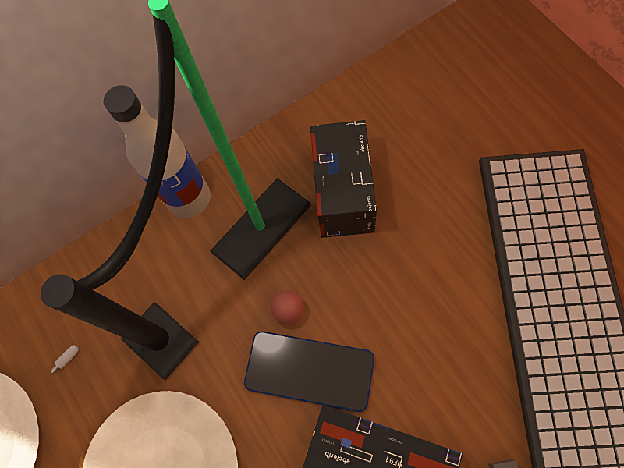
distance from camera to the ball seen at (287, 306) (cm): 64.0
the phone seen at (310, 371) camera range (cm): 64.4
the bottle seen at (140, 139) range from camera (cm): 56.3
